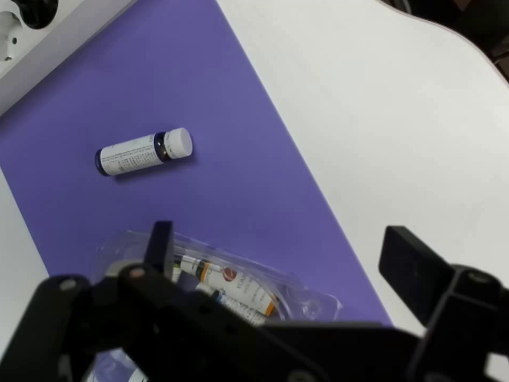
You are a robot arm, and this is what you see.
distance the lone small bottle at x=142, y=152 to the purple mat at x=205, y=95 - 65 mm
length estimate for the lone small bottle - 80 mm
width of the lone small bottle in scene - 24 mm
